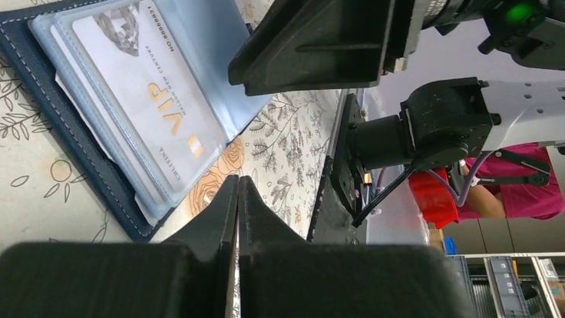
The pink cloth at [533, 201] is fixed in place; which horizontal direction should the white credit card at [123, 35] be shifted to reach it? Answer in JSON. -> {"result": "right"}
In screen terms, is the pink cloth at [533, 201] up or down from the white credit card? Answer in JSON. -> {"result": "down"}
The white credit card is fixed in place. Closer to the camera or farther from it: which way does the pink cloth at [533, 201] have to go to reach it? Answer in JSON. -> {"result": "closer"}
